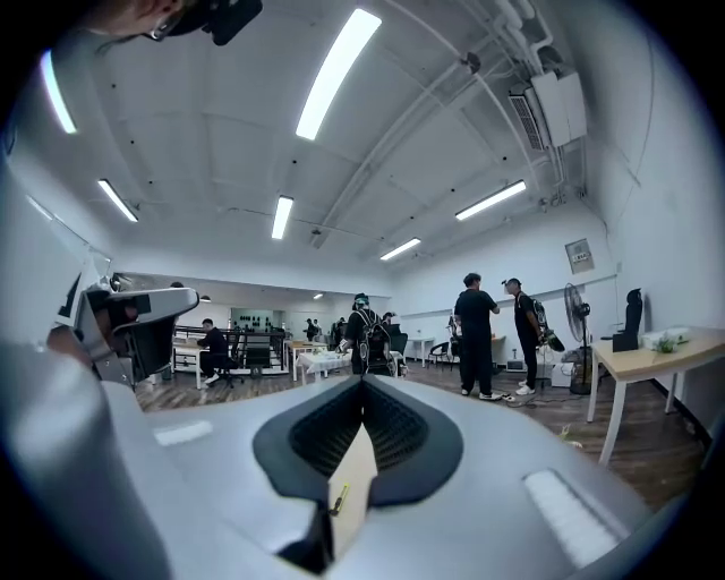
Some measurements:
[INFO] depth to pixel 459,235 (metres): 3.91
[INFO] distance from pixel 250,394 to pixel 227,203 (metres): 3.85
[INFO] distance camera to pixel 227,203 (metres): 2.92
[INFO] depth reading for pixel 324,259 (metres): 4.93
